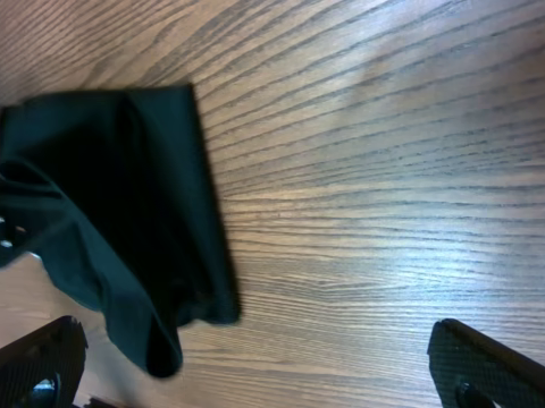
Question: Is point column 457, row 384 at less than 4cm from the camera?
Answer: no

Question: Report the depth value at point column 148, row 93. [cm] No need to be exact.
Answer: 25cm

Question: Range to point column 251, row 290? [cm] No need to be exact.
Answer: 31cm

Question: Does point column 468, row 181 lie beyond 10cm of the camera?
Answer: yes

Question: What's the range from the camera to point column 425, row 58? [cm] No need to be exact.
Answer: 17cm

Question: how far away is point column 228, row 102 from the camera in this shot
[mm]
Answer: 230mm

